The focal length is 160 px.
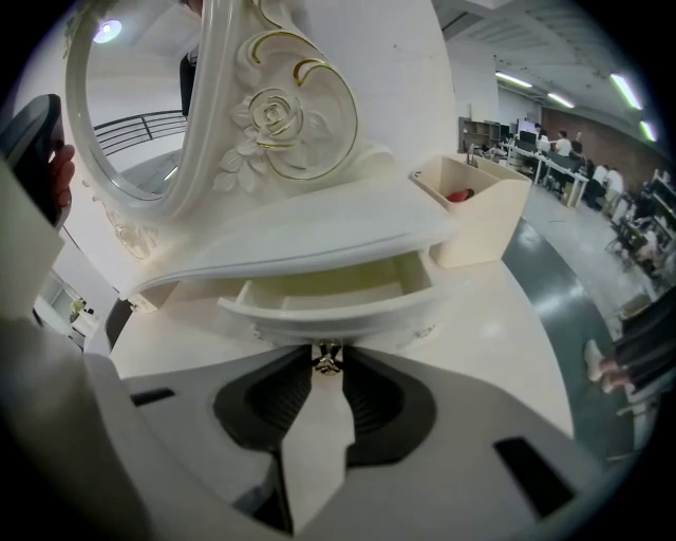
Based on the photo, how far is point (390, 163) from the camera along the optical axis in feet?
0.541

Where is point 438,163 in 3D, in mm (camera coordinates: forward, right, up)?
(176, 146, 148)

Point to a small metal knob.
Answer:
(326,358)

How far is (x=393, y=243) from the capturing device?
0.090 metres

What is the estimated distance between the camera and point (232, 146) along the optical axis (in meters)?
0.149

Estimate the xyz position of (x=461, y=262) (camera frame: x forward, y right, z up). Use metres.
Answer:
(0.170, 0.160, 0.008)

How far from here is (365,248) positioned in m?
0.092

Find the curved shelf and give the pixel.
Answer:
(317, 238)

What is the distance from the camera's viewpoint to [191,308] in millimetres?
244

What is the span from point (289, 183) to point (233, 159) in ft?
0.270

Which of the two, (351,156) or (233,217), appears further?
(233,217)

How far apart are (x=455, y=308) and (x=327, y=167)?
0.216m

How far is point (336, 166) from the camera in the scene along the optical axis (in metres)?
0.169

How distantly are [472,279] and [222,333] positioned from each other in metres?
0.346

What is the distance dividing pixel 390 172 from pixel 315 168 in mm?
92

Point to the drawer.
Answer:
(327, 298)

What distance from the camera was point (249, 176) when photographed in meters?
0.180

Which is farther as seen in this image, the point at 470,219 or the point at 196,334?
the point at 196,334

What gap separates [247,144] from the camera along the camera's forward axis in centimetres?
14.8

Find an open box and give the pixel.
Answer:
[475, 206]
